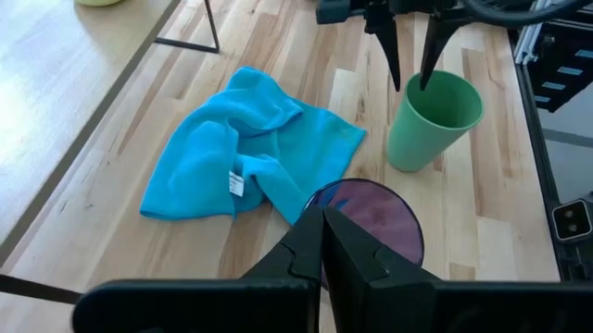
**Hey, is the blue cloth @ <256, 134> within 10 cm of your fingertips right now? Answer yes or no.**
No.

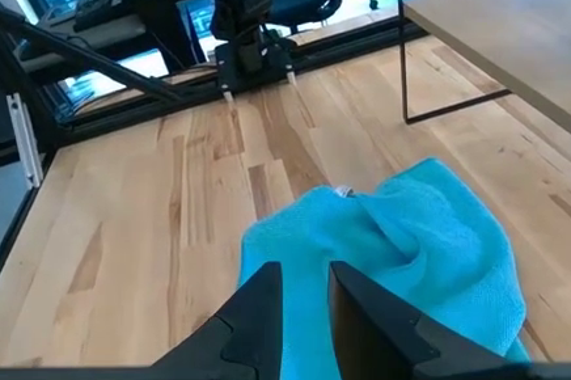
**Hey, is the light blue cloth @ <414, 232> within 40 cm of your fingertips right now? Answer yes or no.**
Yes.

